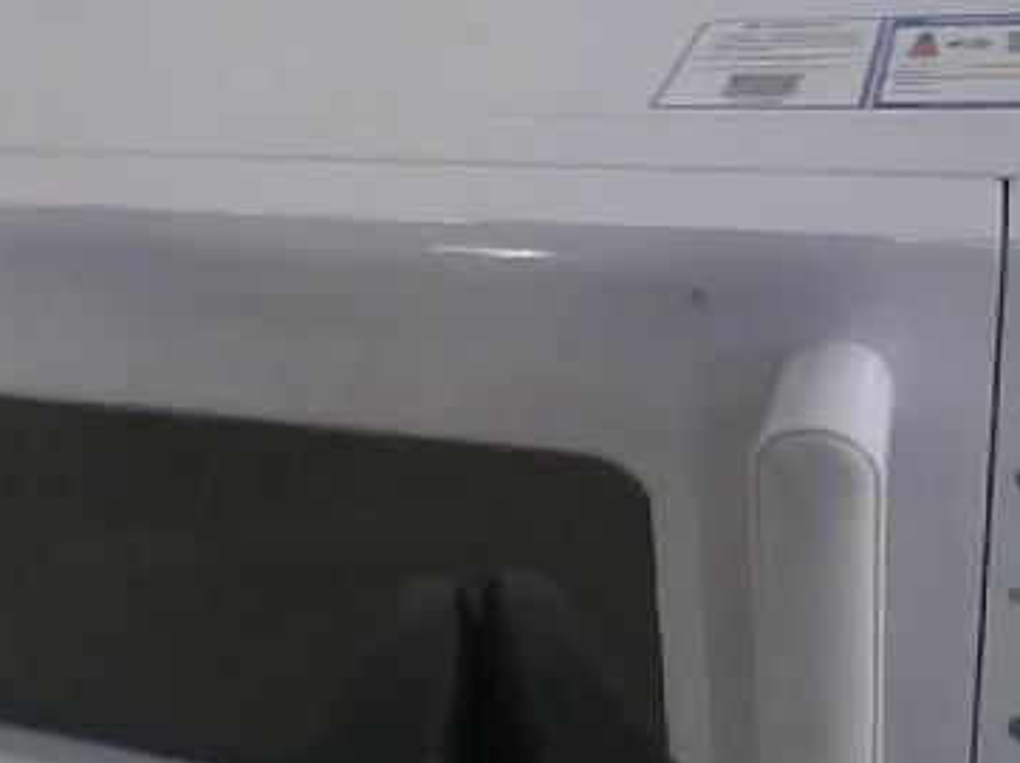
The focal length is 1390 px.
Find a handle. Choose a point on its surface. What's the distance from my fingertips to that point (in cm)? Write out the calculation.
Where the fingertips would meet: pixel (477, 670), depth ≈ 12.0 cm
Handle: pixel (823, 439), depth ≈ 22.6 cm
Forward = object depth - fingertip depth = 22.6 - 12.0 = 10.6 cm
Right of the fingertips ≈ 5.6 cm
Down from the fingertips ≈ -0.9 cm
Distance = sqrt(forward^2 + right^2 + down^2) = sqrt(10.6^2 + 5.6^2 + (-0.9)^2) = 12.0 cm
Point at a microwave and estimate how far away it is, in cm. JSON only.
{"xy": [857, 278], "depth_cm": 24.1}
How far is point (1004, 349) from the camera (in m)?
0.237
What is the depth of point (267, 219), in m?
0.282
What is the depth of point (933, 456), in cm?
25.2
